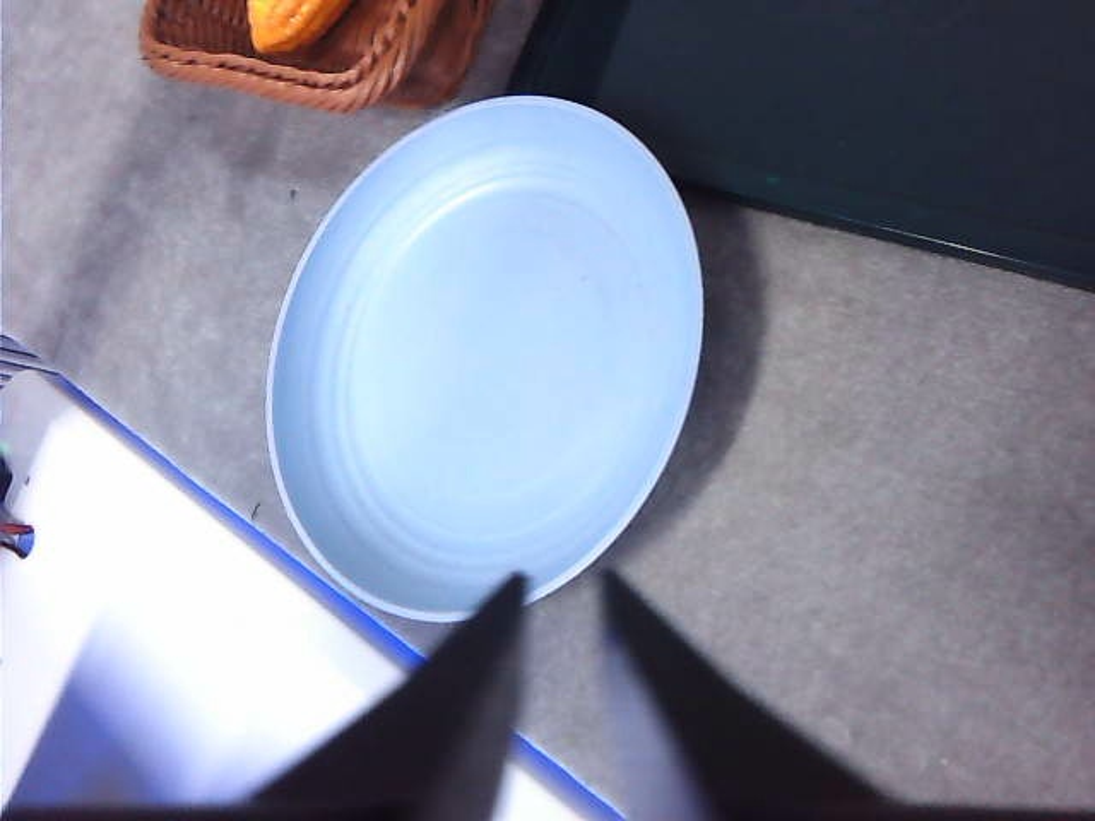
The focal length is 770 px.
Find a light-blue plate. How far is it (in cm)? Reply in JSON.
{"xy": [485, 360], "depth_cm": 30.6}
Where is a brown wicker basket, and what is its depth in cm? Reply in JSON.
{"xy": [401, 52], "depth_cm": 28.0}
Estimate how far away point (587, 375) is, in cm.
28.1
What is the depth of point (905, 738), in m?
0.21
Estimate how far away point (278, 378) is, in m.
0.32
